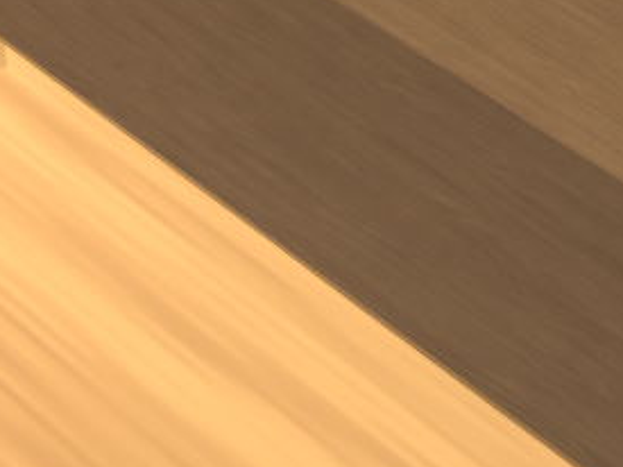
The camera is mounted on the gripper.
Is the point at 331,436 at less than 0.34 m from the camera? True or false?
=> true
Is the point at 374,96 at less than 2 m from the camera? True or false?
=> true
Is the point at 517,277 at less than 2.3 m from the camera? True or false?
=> true
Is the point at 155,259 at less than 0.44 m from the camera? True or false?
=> true
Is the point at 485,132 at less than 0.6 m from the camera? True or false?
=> false
